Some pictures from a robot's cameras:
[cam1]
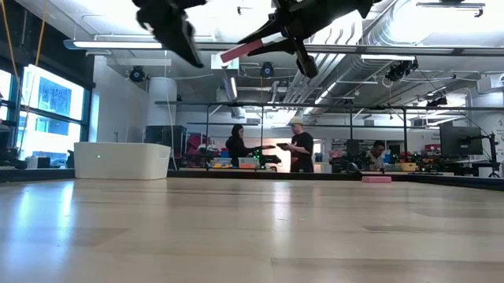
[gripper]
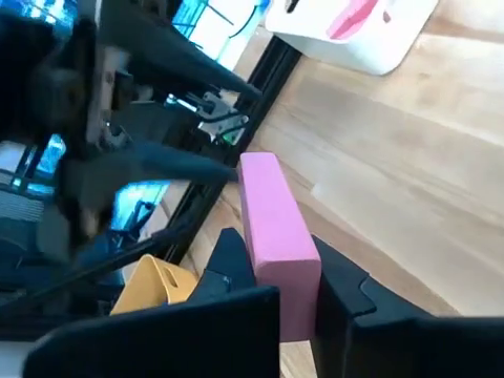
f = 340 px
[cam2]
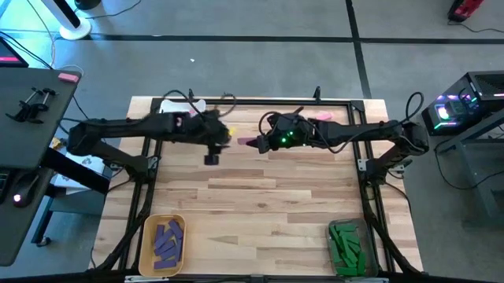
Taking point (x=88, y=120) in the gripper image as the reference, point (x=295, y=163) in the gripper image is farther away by 28.6 centimeters.
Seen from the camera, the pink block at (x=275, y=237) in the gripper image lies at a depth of 9.2 centimeters.
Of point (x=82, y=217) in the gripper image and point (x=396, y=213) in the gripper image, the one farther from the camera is point (x=396, y=213) in the gripper image.
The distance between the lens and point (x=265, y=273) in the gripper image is 8.1 centimeters.
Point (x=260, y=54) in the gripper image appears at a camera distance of 61.1 centimeters.
